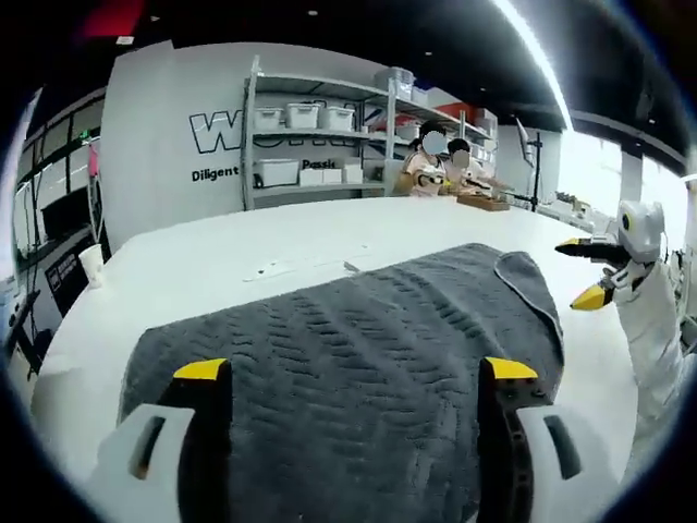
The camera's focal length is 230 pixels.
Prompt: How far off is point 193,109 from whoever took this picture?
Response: around 158.5 centimetres

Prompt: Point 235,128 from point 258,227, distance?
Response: around 211.7 centimetres

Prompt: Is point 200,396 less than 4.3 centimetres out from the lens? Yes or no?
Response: no

